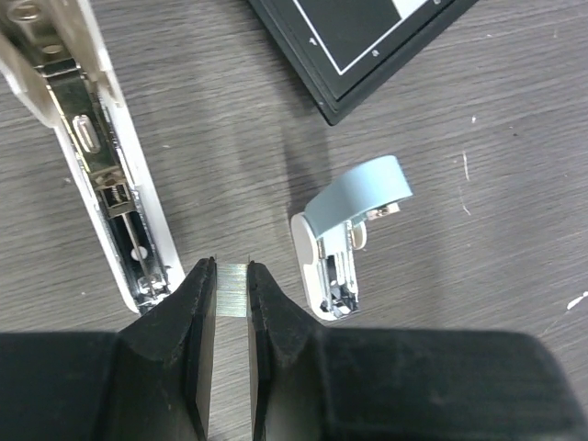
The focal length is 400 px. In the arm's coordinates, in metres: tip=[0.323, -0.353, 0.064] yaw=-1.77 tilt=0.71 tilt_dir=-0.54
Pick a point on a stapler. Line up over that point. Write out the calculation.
Stapler: pixel (37, 36)
Going straight down, the gripper lands at: (205, 241)
Error right in the image ≈ -0.056 m
Error up in the image ≈ 0.073 m
Image right, in the arm's axes = (cos(yaw), sin(yaw)) = (cos(-1.77), sin(-1.77)) = (-0.198, -0.980)
Image up, in the arm's axes = (-sin(yaw), cos(yaw)) = (0.980, -0.198)
Move = error right · image right + error up · image up = -0.056 · (-0.198, -0.980) + 0.073 · (0.980, -0.198) = (0.083, 0.040) m
Goal = tip + move = (0.323, -0.353) + (0.083, 0.040) = (0.406, -0.313) m
Length of the move = √(0.083² + 0.040²) = 0.092 m
Lined up to begin with (within 0.02 m)? 0.092 ≥ 0.02, so no
